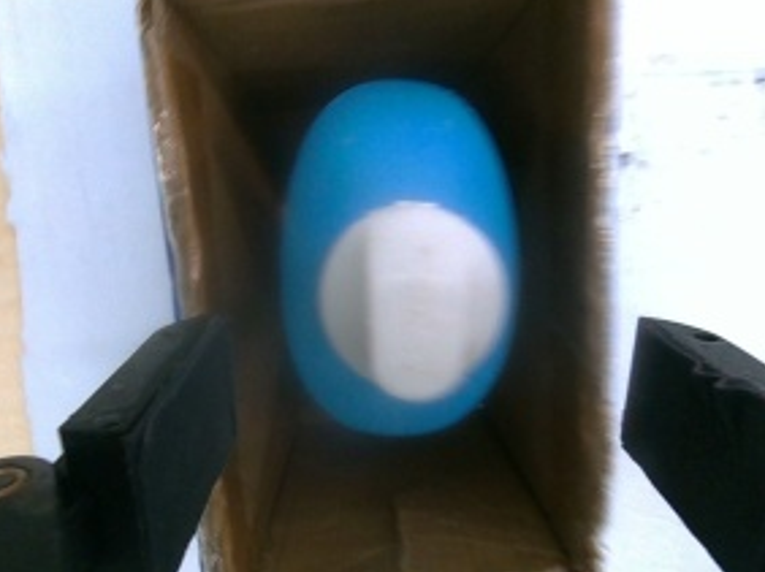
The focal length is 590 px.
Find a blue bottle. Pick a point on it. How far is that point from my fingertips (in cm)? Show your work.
Where the fingertips would meet: pixel (419, 351), depth ~ 11.4 cm
Blue bottle: pixel (400, 277), depth ~ 12.0 cm
Ahead = object depth - fingertip depth = 12.0 - 11.4 = 0.6 cm
Right of the fingertips ~ -0.3 cm
Down from the fingertips ~ -1.5 cm
Straight-line distance = sqrt(ahead**2 + right**2 + down**2) = sqrt(0.6**2 + (-0.3)**2 + (-1.5)**2) = 1.6 cm
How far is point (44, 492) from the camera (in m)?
0.062
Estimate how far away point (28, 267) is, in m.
0.300
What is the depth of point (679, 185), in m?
0.292
